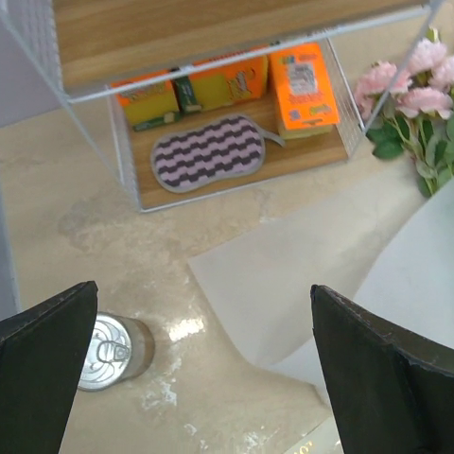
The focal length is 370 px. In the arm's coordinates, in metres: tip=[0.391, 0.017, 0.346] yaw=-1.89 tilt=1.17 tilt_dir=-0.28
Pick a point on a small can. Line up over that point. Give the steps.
Small can: at (123, 345)
Spot straight below the gripper: (235, 335)
Error right in the image ≈ -0.104 m
Error up in the image ≈ -0.016 m
Image right, in the arm's axes = (cos(yaw), sin(yaw)) = (cos(-1.89), sin(-1.89)) = (-0.314, -0.949)
Image up, in the arm's axes = (-sin(yaw), cos(yaw)) = (0.949, -0.314)
Move = error right × image right + error up × image up = -0.104 × (-0.314, -0.949) + (-0.016) × (0.949, -0.314) = (0.017, 0.104) m
Target = tip + move = (0.391, 0.017) + (0.017, 0.104) = (0.408, 0.121) m
Length of the move = √(0.017² + 0.104²) = 0.105 m
Lined up to begin with (within 0.02 m)? 0.105 ≥ 0.02, so no
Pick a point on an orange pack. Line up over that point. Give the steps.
Orange pack: at (307, 109)
Spot straight below the gripper: (235, 335)
Error right in the image ≈ 0.099 m
Error up in the image ≈ 0.276 m
Image right, in the arm's axes = (cos(yaw), sin(yaw)) = (cos(-1.89), sin(-1.89)) = (-0.314, -0.949)
Image up, in the arm's axes = (-sin(yaw), cos(yaw)) = (0.949, -0.314)
Move = error right × image right + error up × image up = 0.099 × (-0.314, -0.949) + 0.276 × (0.949, -0.314) = (0.231, -0.181) m
Target = tip + move = (0.391, 0.017) + (0.231, -0.181) = (0.622, -0.164) m
Length of the move = √(0.231² + (-0.181)²) = 0.293 m
Lined up to begin with (within 0.02 m)? 0.293 ≥ 0.02, so no
